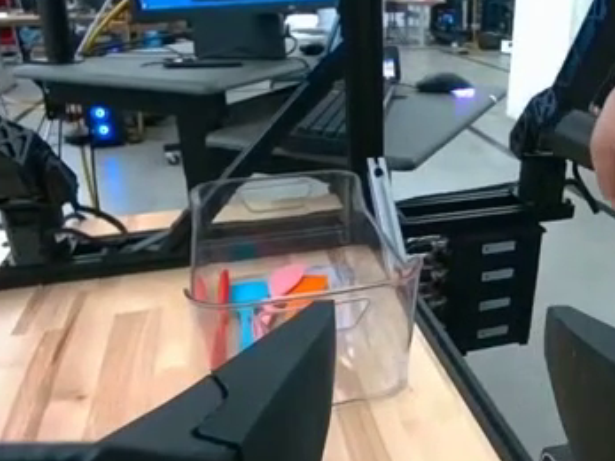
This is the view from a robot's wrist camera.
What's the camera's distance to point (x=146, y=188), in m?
Around 3.374 m.
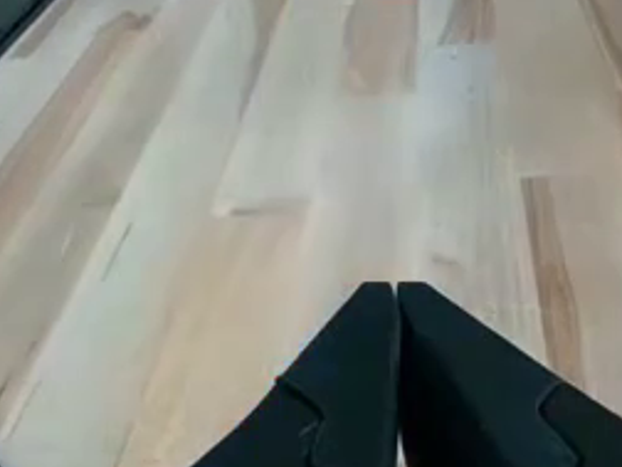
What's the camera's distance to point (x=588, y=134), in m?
Around 0.344 m.
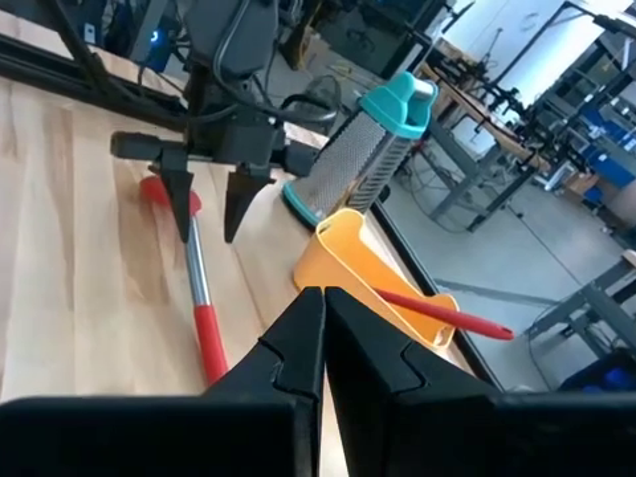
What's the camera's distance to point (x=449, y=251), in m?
Around 3.364 m.
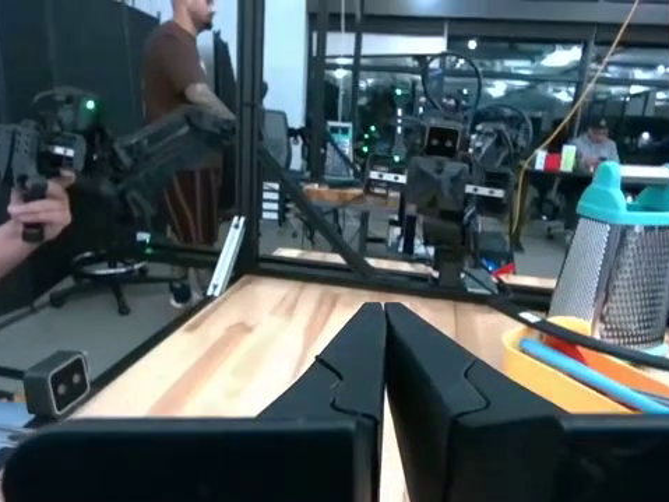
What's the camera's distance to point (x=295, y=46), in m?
Around 3.602 m.
